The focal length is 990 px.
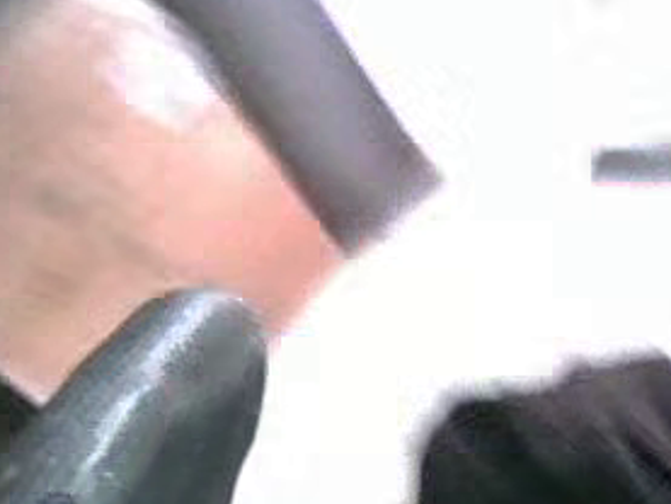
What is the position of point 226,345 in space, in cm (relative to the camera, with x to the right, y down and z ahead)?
(-1.0, 0.9, 9.7)

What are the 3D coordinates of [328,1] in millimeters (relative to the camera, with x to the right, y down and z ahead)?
(-7, -284, 1139)

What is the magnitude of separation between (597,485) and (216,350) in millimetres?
251

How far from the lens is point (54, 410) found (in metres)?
0.081

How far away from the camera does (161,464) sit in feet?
0.255

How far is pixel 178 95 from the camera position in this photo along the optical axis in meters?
1.086

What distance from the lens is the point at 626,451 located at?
1.031ft

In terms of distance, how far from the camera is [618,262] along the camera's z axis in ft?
1.960

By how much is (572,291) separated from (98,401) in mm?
547

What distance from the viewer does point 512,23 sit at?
100.0 centimetres

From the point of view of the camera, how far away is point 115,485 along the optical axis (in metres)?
0.071

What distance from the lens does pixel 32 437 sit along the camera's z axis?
76mm

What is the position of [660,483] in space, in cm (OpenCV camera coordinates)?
(10.3, 7.4, 30.5)

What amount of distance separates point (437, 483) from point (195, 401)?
301 millimetres

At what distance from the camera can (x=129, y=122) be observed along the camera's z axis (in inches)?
42.08
